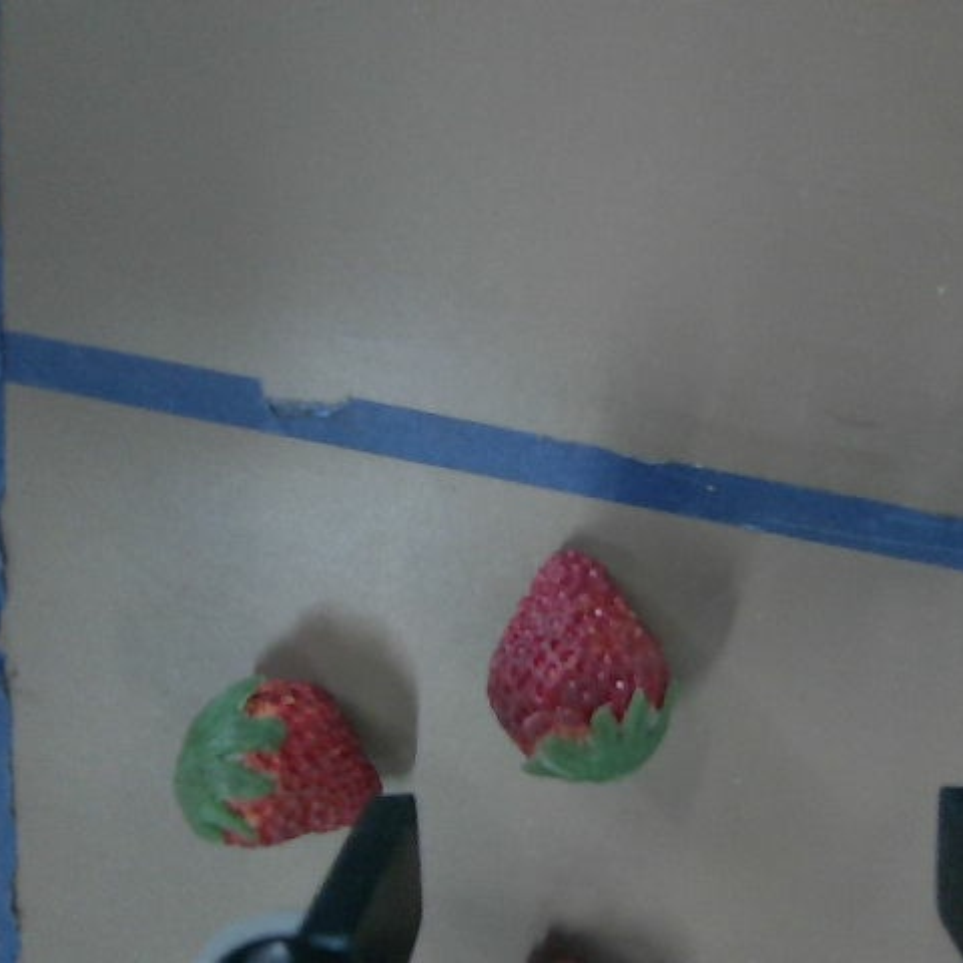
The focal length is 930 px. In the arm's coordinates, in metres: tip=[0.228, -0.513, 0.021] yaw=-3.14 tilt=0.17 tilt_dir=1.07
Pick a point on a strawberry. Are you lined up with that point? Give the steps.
Strawberry: at (578, 663)
Going straight down, the gripper lands at: (675, 743)
Offset right in the image ≈ -0.016 m
Offset up in the image ≈ 0.030 m
Image right, in the arm's axes = (cos(yaw), sin(yaw)) = (cos(-3.14), sin(-3.14)) = (-1.000, -0.002)
Image up, in the arm's axes = (-sin(yaw), cos(yaw)) = (0.002, -1.000)
Move = offset right × image right + offset up × image up = -0.016 × (-1.000, -0.002) + 0.030 × (0.002, -1.000) = (0.016, -0.030) m
New position = tip + move = (0.228, -0.513) + (0.016, -0.030) = (0.244, -0.543) m
Length of the move = √(0.016² + (-0.030)²) = 0.034 m
Lined up (within 0.02 m)? 0.034 ≥ 0.02, so no
